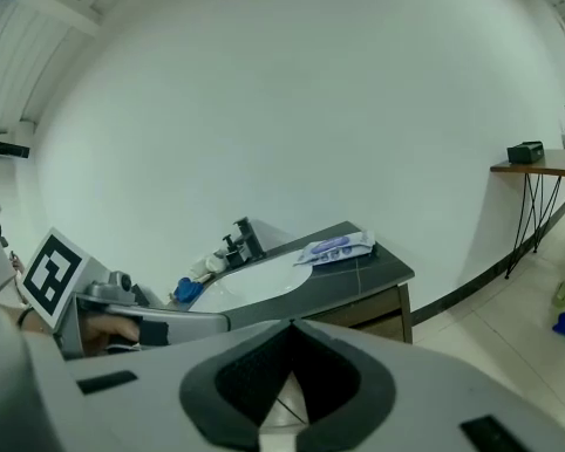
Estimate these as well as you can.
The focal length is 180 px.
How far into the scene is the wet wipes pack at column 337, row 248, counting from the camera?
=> 42.7 cm
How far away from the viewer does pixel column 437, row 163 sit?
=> 62.6 cm
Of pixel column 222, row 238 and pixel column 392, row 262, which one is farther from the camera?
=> Pixel column 222, row 238
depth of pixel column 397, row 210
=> 69.0 cm
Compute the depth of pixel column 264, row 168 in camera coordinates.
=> 70.5 cm
